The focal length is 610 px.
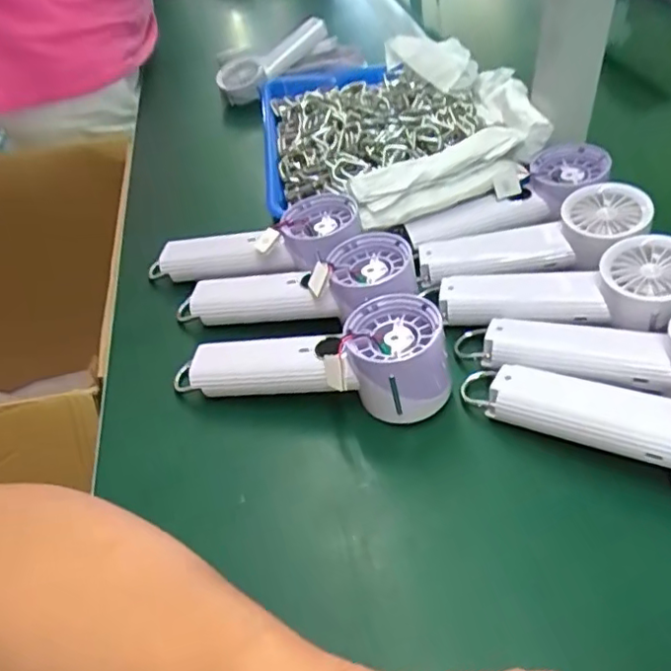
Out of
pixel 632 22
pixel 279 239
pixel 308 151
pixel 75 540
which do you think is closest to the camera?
pixel 75 540

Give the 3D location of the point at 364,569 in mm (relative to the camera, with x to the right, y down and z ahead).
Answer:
(17, 133, 348)

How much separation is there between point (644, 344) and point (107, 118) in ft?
2.426

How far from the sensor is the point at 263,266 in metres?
0.497

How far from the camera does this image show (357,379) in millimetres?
399

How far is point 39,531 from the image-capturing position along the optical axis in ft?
0.967

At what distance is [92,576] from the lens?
10.65 inches

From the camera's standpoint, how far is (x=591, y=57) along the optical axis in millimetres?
501

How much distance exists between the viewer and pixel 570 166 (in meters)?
0.528

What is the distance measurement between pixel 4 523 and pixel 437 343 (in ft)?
0.834

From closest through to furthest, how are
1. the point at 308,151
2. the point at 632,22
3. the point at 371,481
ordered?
1. the point at 371,481
2. the point at 308,151
3. the point at 632,22

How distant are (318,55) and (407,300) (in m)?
0.563

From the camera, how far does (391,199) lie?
520 mm

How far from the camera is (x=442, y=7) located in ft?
8.197

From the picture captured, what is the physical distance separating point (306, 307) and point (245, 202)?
72.4 centimetres

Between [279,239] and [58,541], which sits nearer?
[58,541]

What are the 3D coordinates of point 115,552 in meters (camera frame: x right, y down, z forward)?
(-0.100, 0.099, 0.280)

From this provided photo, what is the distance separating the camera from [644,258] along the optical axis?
1.391 ft

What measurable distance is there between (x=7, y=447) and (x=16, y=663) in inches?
9.56

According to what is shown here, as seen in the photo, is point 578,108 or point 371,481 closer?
point 371,481

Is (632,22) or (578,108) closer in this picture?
(578,108)

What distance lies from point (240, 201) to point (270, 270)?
66.4 centimetres

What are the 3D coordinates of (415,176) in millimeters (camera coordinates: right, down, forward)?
(69, -136, 524)
